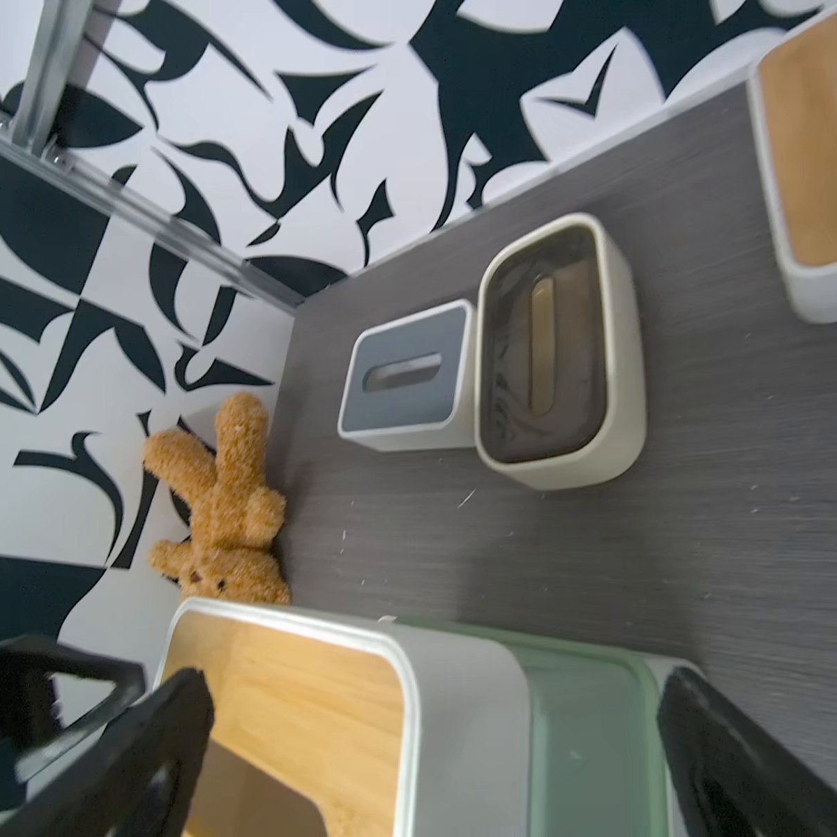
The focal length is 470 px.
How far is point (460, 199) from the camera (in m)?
0.604
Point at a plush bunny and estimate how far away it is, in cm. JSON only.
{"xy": [222, 565], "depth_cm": 58.6}
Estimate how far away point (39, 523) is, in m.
0.601
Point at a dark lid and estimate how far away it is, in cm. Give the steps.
Location: (543, 335)
Edges: (536, 242), (544, 458)
Span in pixels = sqrt((544 - 536)^2 + (458 - 242)^2) = 216 px
Actual span ≈ 17.9 cm
Depth = focal length * actual span / span in pixels = 470 * 17.9 / 216 = 38.9 cm
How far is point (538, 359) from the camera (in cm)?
36.7
